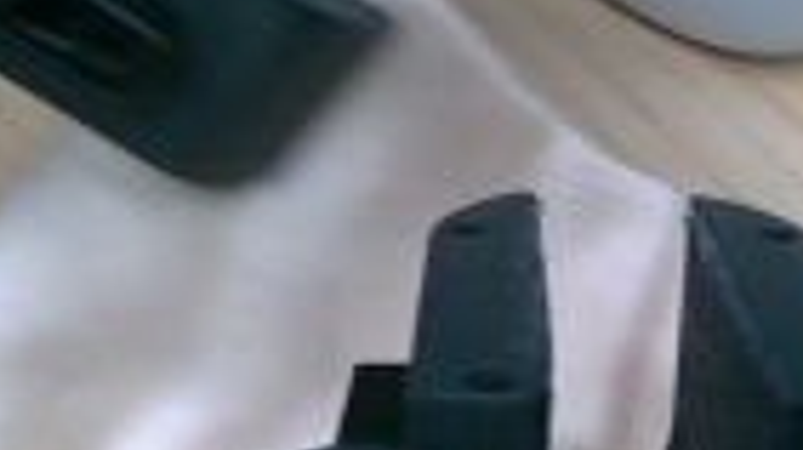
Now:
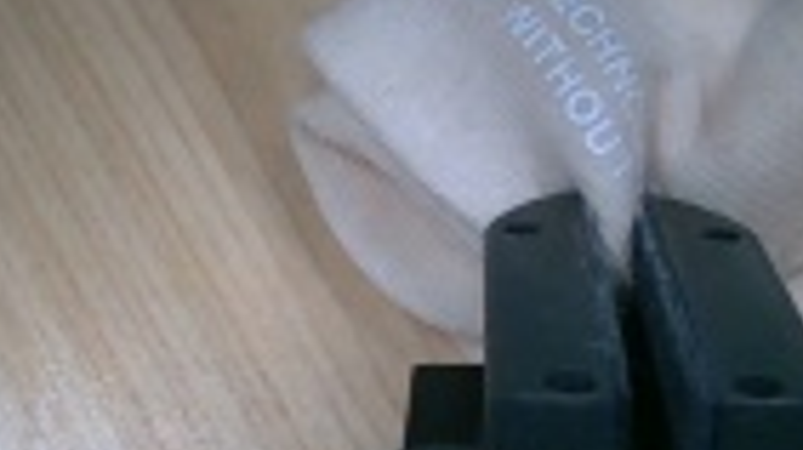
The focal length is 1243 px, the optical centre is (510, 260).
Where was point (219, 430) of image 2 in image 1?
out of view
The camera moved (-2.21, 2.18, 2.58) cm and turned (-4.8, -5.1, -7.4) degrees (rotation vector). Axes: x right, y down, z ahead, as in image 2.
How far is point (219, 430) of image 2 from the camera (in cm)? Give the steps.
Match in image 1: out of view, so can't triangulate
Depth by eye ≈ 11.6 cm
